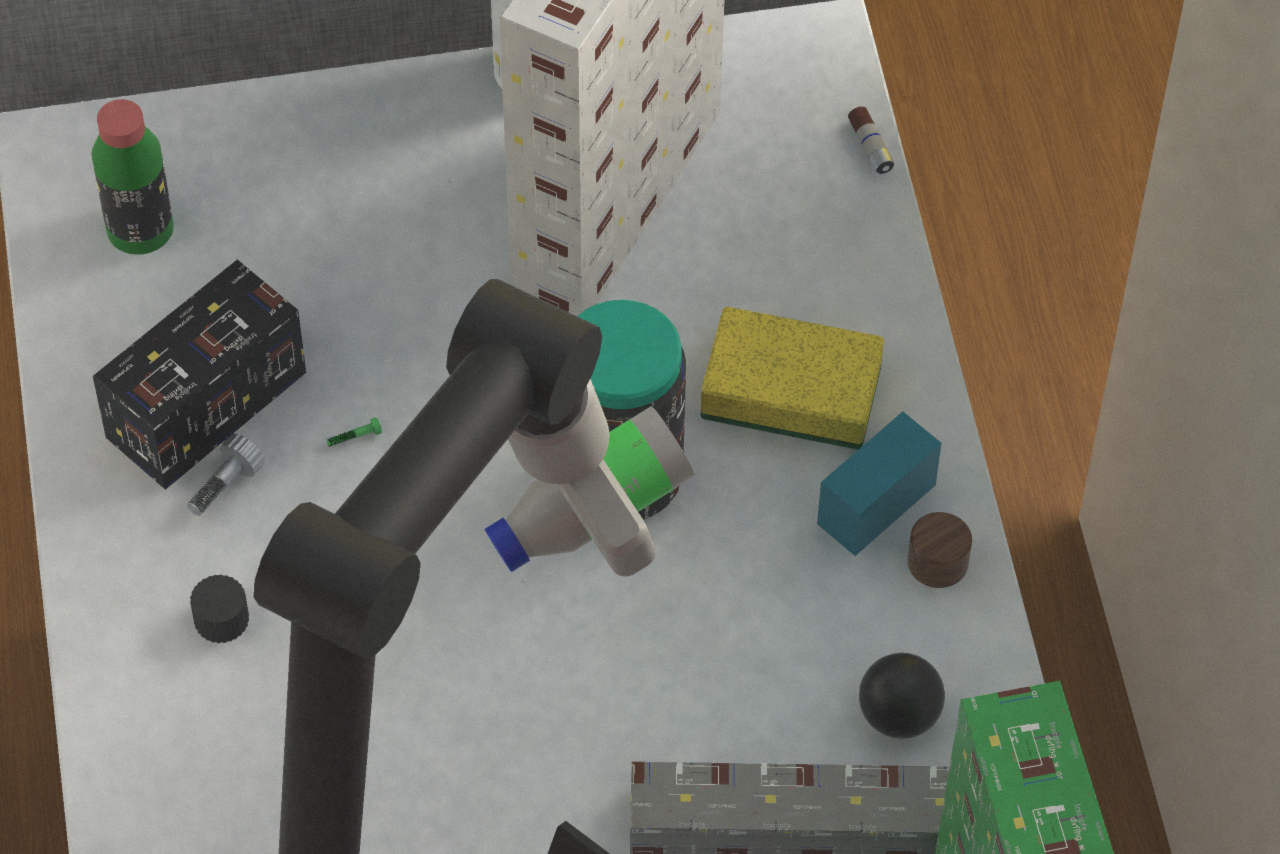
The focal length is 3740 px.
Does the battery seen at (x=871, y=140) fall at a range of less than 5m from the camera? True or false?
true
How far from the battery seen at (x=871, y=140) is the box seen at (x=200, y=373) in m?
0.50
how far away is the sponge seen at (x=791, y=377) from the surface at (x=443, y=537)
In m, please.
0.25
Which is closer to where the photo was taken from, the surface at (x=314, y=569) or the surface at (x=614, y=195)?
surface at (x=314, y=569)
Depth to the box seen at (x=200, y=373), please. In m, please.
2.38
